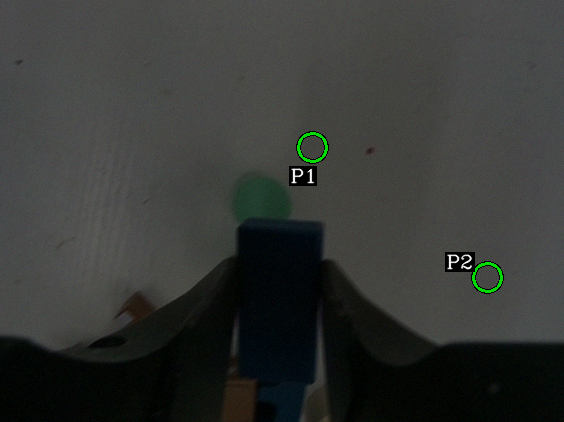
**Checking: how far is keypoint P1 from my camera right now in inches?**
about 10.2 in

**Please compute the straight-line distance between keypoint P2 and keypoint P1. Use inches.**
about 6.3 in

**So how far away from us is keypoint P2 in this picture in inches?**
about 11.3 in

